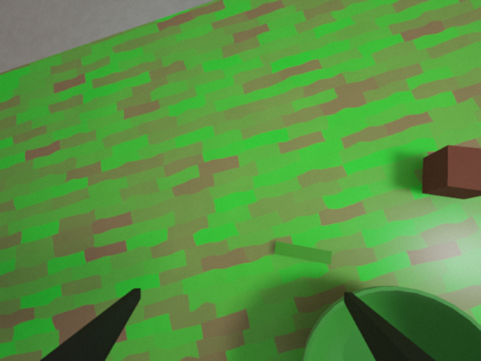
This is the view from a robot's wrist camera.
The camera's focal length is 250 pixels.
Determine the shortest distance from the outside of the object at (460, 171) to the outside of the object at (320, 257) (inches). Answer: ~5 inches
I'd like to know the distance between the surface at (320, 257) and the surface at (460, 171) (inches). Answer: ~6 inches
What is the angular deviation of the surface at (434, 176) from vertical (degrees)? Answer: ~0°
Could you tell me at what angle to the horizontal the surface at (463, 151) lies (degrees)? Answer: ~0°
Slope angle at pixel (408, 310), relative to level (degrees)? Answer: ~50°
